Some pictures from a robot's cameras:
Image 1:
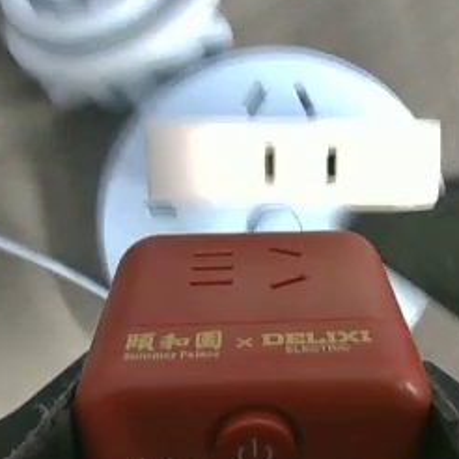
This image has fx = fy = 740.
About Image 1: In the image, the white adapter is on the right.
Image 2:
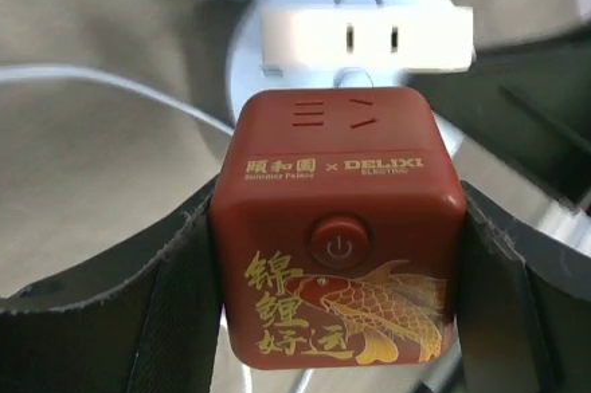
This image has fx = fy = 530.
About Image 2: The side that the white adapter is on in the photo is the right.
